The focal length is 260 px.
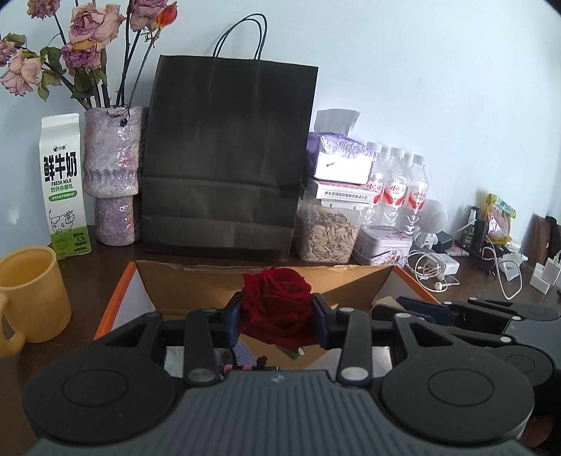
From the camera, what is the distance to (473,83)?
0.47 meters

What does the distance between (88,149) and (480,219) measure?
920 millimetres

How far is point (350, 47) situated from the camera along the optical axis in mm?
419

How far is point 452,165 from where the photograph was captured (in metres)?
0.56

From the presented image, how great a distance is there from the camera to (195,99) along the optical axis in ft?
1.13

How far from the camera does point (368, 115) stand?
1.581 ft

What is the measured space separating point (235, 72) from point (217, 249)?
28.7 centimetres

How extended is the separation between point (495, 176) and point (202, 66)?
84.4 centimetres

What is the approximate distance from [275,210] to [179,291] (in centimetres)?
20.6

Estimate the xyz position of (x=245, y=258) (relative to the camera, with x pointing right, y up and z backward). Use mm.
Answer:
(-57, -41, -439)

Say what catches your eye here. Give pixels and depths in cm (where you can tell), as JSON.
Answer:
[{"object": "milk carton", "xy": [63, 182], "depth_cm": 29.4}, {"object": "purple vase", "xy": [116, 175], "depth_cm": 34.9}, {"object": "yellow mug", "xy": [31, 294]}, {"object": "open cardboard box", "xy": [196, 280], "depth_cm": 27.3}, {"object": "dark wooden table", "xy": [87, 280], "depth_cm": 30.0}, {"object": "black paper bag", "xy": [228, 158], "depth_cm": 38.3}]

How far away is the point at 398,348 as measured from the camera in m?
0.08

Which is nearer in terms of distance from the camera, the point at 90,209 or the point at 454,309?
the point at 454,309

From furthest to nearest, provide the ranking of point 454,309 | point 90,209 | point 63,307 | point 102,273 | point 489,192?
1. point 489,192
2. point 90,209
3. point 102,273
4. point 63,307
5. point 454,309

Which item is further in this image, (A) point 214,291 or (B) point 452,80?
(B) point 452,80

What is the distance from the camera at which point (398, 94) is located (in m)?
0.47

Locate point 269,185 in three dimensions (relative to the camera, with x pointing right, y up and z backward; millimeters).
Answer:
(-15, 77, -403)

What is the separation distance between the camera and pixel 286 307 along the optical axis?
0.13 meters
